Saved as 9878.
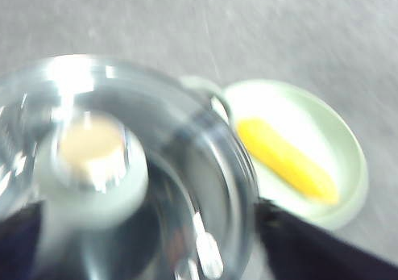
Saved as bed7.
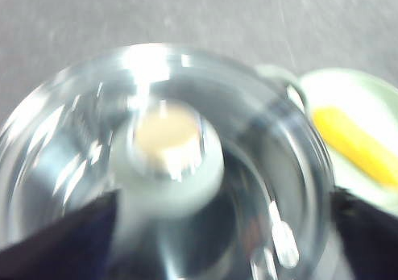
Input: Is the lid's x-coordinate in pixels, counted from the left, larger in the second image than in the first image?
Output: Yes
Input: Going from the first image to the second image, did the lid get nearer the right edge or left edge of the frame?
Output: Right edge
